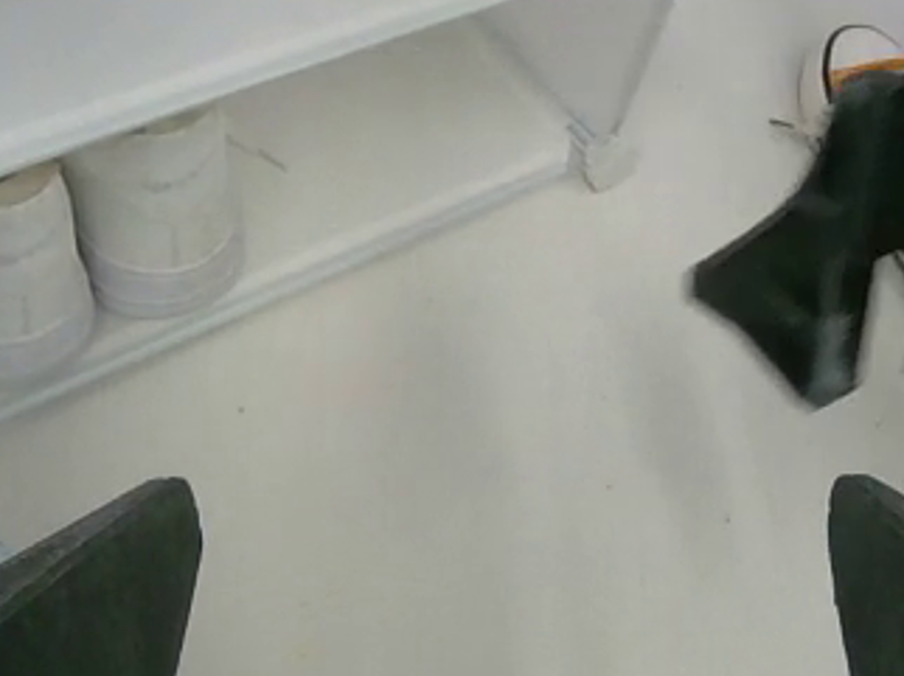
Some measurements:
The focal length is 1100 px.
Straight-line range from the fingertips to the outer sneaker @ (158, 220): 36.0 centimeters.
